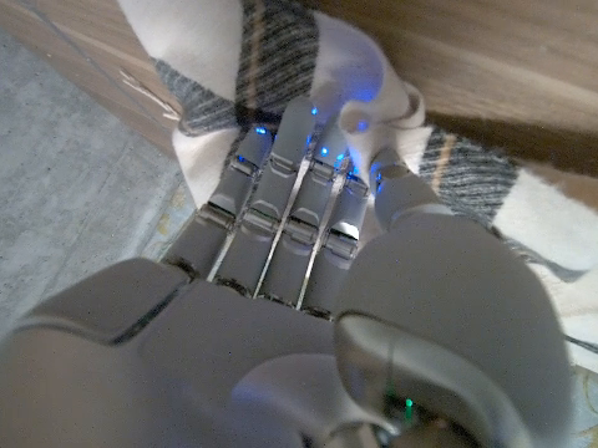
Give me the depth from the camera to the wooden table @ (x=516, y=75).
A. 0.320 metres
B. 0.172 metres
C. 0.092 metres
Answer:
C
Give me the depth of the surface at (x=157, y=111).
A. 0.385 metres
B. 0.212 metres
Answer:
A
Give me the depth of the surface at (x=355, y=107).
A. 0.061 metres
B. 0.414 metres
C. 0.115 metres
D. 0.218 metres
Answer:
C
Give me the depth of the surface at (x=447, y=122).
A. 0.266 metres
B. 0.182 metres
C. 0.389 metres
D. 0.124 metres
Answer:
D
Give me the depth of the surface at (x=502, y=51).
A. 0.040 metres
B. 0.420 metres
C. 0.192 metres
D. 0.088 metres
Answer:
D
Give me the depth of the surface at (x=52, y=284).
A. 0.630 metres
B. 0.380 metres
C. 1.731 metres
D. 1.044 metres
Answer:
A
